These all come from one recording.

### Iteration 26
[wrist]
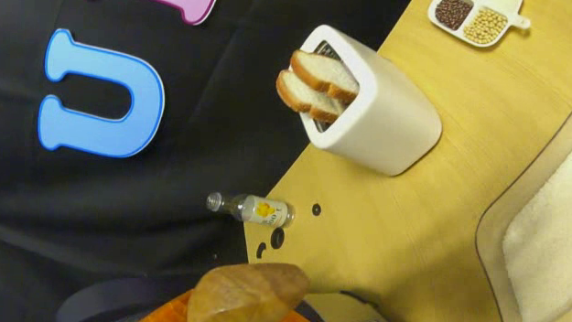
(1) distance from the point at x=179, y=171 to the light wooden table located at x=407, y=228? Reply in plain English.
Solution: About 58.9 centimeters, straight-line.
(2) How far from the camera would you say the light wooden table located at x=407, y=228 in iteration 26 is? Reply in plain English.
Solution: It's roughly 42.5 centimeters from the lens.

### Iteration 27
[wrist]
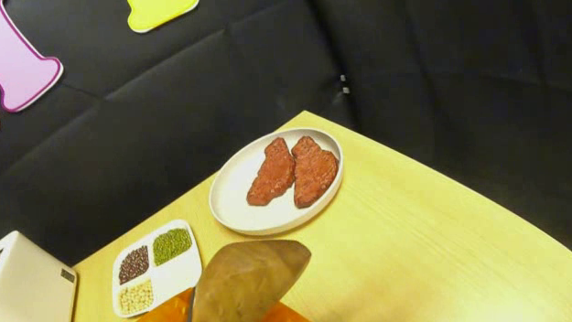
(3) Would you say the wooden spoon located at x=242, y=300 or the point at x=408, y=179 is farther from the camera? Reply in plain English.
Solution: The point at x=408, y=179 lies farther out.
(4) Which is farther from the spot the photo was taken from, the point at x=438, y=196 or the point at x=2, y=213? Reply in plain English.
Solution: The point at x=2, y=213 is the more distant one.
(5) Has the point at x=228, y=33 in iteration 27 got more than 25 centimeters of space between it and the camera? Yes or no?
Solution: Yes
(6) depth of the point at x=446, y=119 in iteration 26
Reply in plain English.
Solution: The camera is 39.8 centimeters from the point at x=446, y=119 in iteration 26.
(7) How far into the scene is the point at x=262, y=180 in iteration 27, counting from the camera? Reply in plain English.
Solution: Somewhere near 42.7 centimeters.
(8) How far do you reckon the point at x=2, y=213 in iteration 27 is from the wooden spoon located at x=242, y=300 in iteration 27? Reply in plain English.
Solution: Best guess: 67.7 centimeters.
